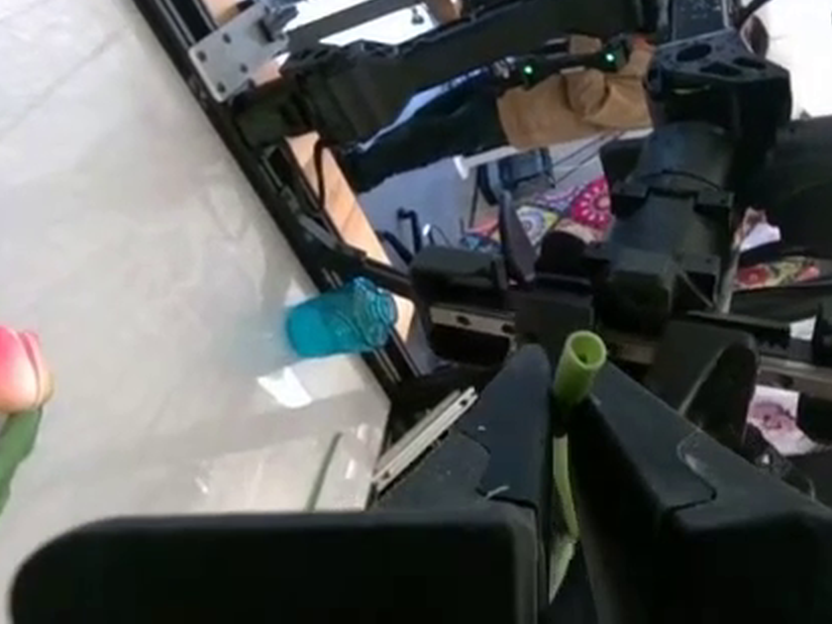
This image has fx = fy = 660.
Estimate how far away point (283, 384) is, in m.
0.60
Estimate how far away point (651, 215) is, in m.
0.26
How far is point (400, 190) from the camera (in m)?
3.18
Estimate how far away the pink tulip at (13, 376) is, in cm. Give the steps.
True size ≈ 4.2 cm
Edges: (13, 330), (13, 412)
Apparent size = 412 - 330 = 82 px
Distance from the camera = focal length · true size / apparent size = 660 · 4.2 / 82 = 33.8 cm
